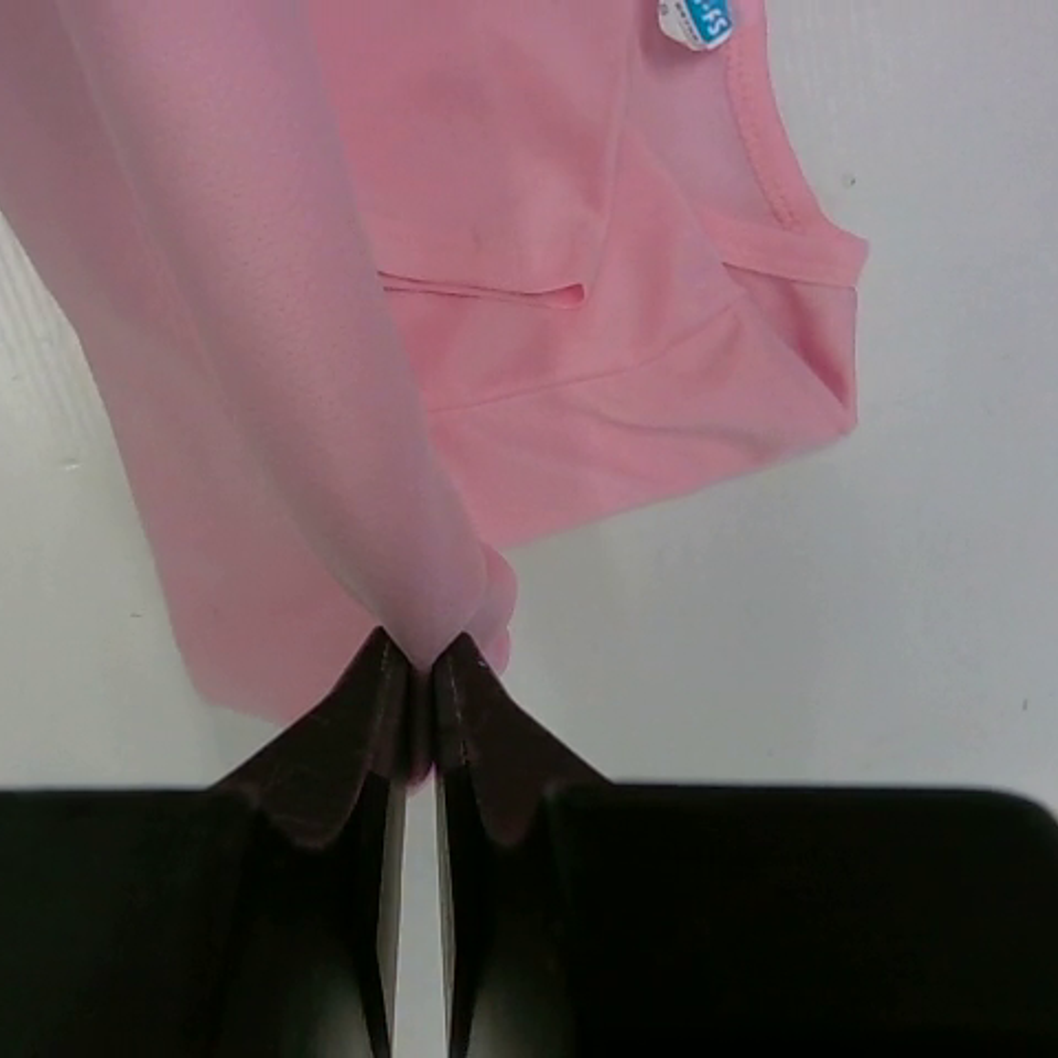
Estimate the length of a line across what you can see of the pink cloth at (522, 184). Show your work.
Real size ≈ 22.2 cm
Opposite edges: (96, 377), (765, 75)
Size in pixels = √((765 − 96)² + (377 − 75)²) = 734 px
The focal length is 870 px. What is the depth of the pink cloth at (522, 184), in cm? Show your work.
Distance from the camera = focal length × real size / size in pixels = 870 × 22.2 / 734 = 26.3 cm
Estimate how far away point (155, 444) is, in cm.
27.2
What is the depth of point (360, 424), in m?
0.133
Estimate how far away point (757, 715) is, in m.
0.319
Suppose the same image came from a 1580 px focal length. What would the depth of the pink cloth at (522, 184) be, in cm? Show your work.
Distance from the camera = focal length × real size / size in pixels = 1580 × 22.2 / 734 = 47.8 cm
